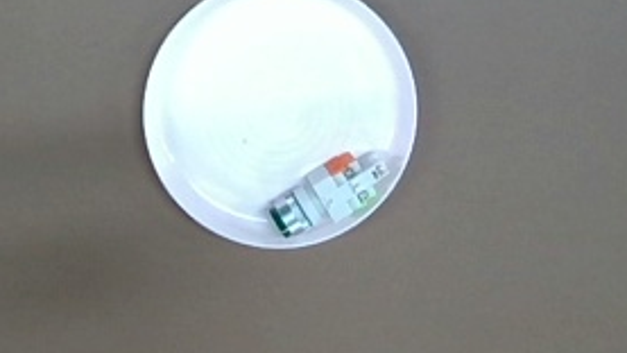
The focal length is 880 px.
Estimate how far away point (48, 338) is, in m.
0.621
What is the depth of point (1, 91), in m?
0.604
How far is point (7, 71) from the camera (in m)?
0.603
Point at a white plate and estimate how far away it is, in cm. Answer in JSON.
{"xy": [281, 75], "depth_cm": 60.5}
